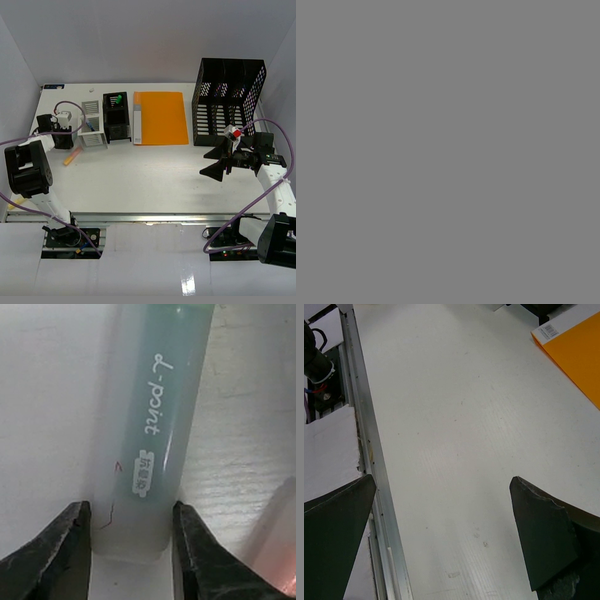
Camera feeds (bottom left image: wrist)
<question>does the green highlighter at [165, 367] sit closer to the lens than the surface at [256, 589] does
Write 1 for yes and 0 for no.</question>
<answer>0</answer>
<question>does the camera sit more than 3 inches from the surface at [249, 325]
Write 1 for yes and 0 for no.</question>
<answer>1</answer>
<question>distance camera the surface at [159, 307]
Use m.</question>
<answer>The depth is 0.129 metres.</answer>
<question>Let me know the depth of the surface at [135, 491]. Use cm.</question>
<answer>I'd estimate 13.8 centimetres.</answer>
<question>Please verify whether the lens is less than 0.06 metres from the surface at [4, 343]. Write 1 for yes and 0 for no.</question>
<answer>0</answer>
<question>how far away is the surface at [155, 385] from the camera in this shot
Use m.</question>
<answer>0.133 metres or so.</answer>
